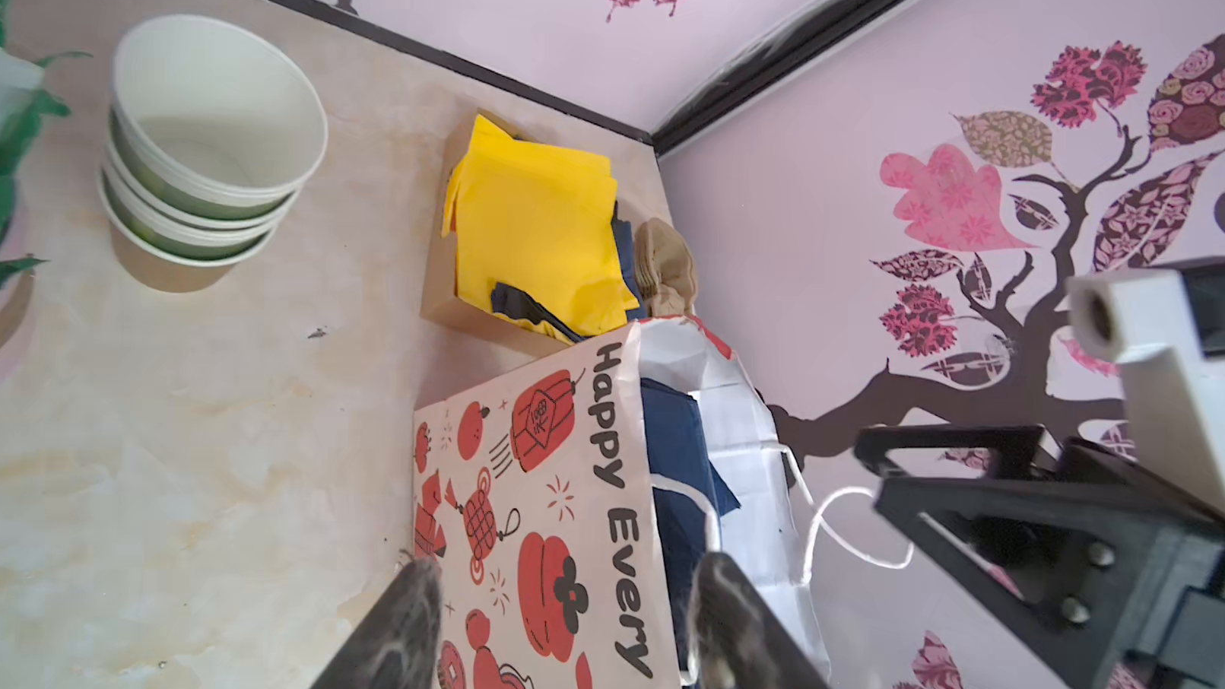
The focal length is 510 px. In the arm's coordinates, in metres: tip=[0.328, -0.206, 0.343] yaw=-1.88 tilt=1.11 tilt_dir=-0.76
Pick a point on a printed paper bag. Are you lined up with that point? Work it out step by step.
Printed paper bag: pixel (558, 685)
Going straight down, the gripper lands at: (205, 583)
Gap right in the picture ≈ 0.133 m
Gap up in the picture ≈ -0.044 m
Picture right, in the arm's axes = (cos(yaw), sin(yaw)) = (cos(-1.88), sin(-1.88)) = (-0.304, -0.953)
Picture up, in the arm's axes = (-sin(yaw), cos(yaw)) = (0.953, -0.304)
Move = gap right × picture right + gap up × picture up = 0.133 × (-0.304, -0.953) + (-0.044) × (0.953, -0.304) = (-0.082, -0.113) m
Target = tip + move = (0.328, -0.206) + (-0.082, -0.113) = (0.246, -0.319) m
Length of the move = √((-0.082)² + (-0.113)²) = 0.140 m
Lined up (within 0.02 m)? 0.140 ≥ 0.02, so no
